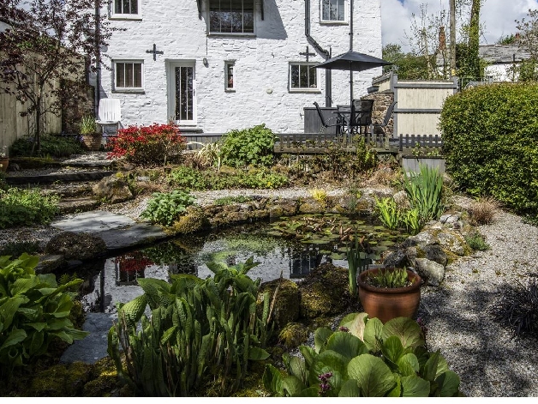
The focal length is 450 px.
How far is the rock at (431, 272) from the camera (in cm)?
409.4
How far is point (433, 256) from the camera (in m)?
4.434
